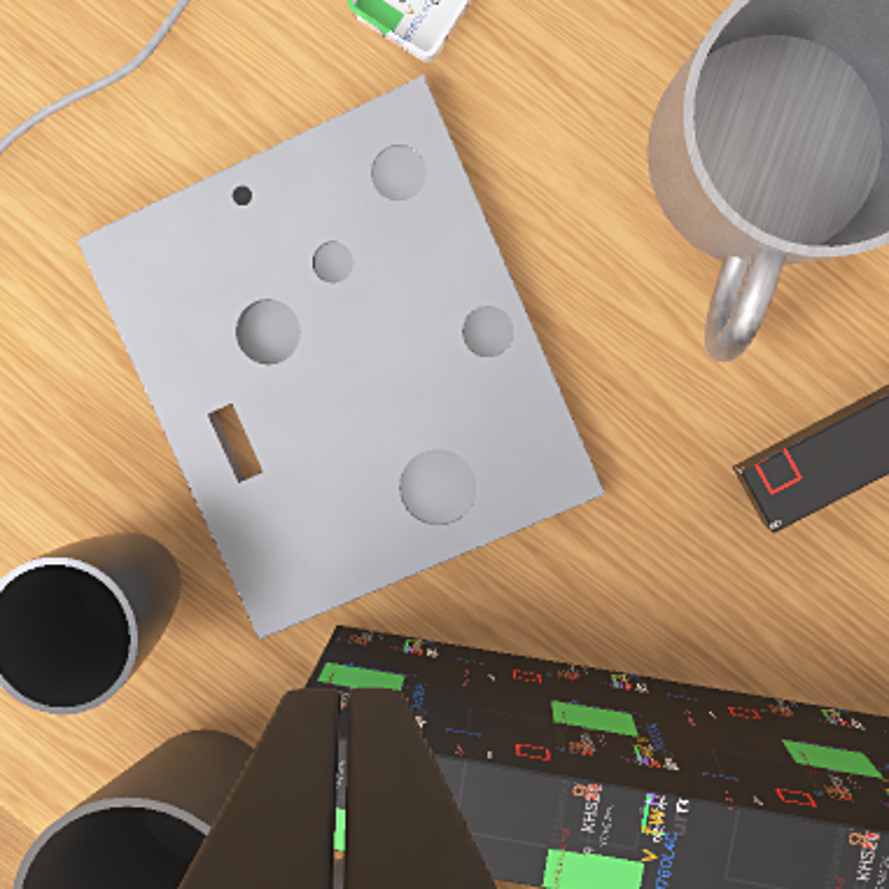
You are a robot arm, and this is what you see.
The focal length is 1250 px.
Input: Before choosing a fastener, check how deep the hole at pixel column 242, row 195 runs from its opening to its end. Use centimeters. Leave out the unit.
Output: 1
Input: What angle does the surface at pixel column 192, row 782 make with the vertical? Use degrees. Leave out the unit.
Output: 7
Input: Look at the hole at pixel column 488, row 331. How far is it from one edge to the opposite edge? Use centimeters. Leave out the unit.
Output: 2
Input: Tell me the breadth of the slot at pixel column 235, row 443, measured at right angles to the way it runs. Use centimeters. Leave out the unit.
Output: 1
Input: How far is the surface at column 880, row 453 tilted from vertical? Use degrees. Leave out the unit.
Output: 90
